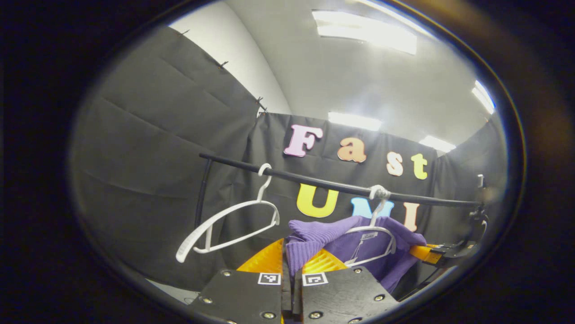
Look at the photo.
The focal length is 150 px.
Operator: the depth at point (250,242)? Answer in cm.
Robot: 87.1
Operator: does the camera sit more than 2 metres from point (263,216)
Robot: No
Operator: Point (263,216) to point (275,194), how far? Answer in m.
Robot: 0.202
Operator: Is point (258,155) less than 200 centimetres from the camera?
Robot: Yes
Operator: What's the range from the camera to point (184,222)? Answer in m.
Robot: 0.681
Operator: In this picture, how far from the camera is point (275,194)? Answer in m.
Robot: 1.005
